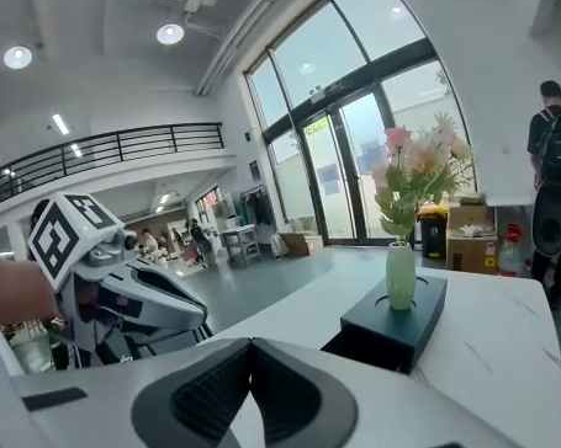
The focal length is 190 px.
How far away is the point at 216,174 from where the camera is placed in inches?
213.15

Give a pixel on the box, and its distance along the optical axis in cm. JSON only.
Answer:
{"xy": [395, 319], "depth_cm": 29.0}

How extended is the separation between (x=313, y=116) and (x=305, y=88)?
594mm

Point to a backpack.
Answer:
(560, 145)

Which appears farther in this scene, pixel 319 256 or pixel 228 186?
pixel 228 186

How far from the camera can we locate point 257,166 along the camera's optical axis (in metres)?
4.259

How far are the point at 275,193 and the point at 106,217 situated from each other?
4188mm

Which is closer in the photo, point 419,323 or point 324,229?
point 419,323

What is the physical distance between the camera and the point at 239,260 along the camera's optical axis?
3.864m

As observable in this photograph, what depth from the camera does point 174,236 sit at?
5655 millimetres

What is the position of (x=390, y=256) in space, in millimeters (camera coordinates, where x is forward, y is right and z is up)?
(319, 202, -55)

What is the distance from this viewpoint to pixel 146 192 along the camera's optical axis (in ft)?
14.898

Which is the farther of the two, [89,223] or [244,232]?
[244,232]

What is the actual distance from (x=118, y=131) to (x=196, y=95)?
2371 millimetres

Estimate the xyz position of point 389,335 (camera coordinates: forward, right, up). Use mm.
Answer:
(258, 185, -176)

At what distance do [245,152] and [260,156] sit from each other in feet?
1.795

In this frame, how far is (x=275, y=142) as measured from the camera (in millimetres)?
4070

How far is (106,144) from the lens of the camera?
3024mm

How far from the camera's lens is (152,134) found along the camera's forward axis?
3.679 meters
